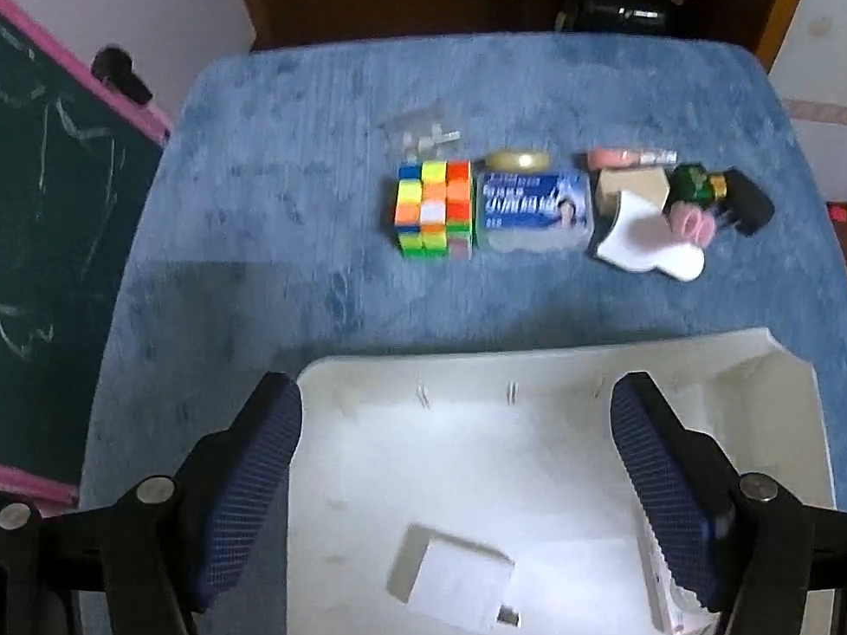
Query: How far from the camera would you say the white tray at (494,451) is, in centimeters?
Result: Maybe 32.6 centimeters.
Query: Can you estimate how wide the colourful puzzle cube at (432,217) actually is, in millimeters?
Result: Around 53 millimeters across.
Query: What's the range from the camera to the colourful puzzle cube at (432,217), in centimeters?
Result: 36.3 centimeters from the camera.
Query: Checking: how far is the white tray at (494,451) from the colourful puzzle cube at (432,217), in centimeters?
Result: My estimate is 16.2 centimeters.
